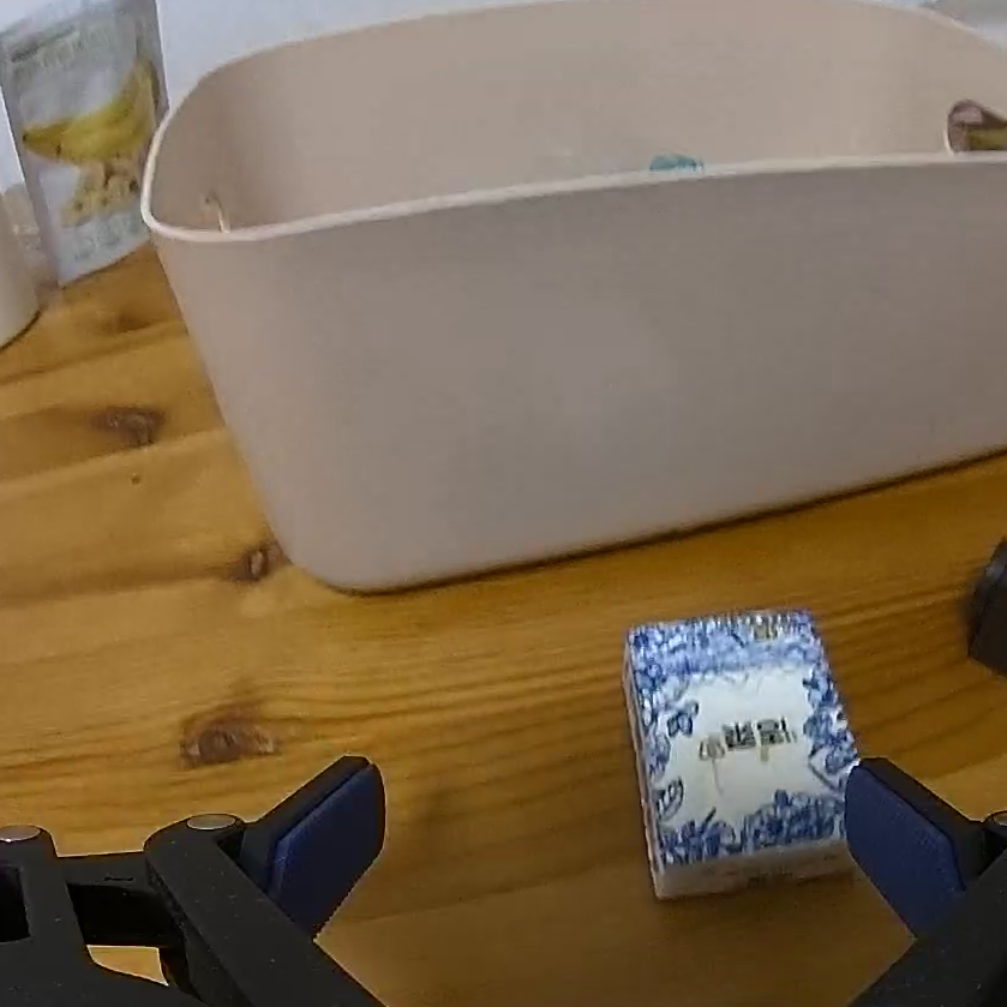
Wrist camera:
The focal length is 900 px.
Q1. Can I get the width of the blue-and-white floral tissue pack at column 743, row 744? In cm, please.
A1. 4.8

